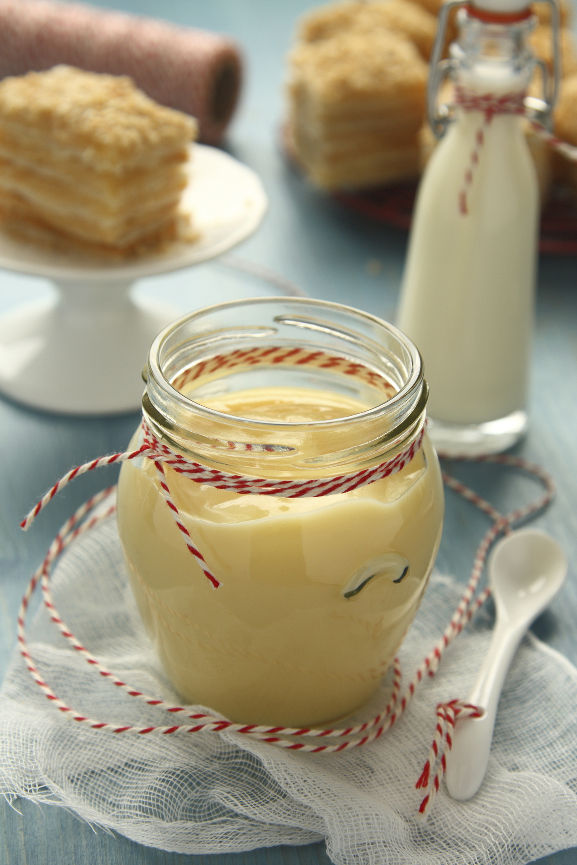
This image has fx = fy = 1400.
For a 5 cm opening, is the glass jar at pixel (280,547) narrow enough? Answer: no
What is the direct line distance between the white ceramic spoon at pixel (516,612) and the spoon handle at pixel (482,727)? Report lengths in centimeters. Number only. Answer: 5.4
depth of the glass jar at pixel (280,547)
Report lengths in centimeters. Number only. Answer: 32.0
